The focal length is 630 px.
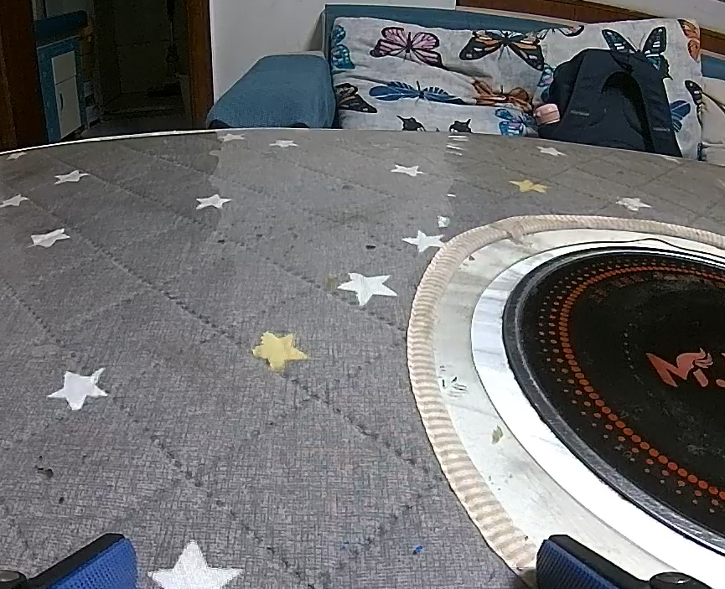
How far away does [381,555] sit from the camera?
0.515 ft

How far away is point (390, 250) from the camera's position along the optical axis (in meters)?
0.33

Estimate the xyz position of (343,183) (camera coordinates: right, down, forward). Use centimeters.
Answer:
(-1.2, -7.4, 42.0)

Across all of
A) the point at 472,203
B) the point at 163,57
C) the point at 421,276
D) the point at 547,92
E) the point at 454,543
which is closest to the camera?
the point at 454,543

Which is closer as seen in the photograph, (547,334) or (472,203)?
(547,334)

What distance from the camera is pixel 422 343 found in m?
0.25

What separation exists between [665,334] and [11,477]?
264 mm

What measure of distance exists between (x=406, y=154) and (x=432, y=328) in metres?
0.26

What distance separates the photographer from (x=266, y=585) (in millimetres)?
147

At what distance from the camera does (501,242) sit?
1.104 feet

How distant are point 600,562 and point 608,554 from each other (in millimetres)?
51

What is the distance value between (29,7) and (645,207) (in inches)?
104.41

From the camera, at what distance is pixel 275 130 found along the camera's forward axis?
1.835ft

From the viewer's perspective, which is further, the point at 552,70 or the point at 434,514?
the point at 552,70

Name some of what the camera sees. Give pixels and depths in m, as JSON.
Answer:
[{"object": "grey starred worktop", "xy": [84, 321], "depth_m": 0.262}]

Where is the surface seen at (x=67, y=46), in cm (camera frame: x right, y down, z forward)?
(-157.8, -142.8, 307.0)

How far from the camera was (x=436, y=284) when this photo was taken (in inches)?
11.54

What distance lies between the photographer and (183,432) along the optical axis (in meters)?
0.20
